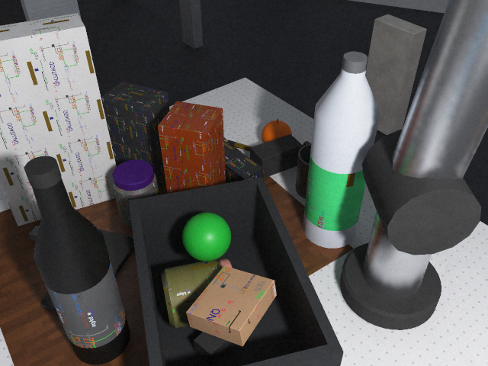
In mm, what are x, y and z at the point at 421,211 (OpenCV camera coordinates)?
(195, 32, 537)

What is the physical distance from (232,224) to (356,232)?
21.1 centimetres

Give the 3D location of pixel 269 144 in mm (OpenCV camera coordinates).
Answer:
(48, -73, 924)

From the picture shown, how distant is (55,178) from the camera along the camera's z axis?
47.0 cm

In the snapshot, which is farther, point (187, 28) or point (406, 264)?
point (187, 28)

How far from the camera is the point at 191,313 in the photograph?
1.854 feet

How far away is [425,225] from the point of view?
1.811ft

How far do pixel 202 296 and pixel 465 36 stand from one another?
1.296ft

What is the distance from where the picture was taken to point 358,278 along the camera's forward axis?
69.6 cm

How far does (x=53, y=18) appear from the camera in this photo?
2.293ft

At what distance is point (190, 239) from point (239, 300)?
0.373ft

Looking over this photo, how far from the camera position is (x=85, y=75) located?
71.9 centimetres

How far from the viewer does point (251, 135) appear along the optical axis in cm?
103.0

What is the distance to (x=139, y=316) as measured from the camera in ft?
2.265

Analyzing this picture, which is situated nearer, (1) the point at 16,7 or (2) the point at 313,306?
(2) the point at 313,306

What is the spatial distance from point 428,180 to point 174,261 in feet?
1.337

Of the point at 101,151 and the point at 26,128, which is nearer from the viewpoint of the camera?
the point at 26,128
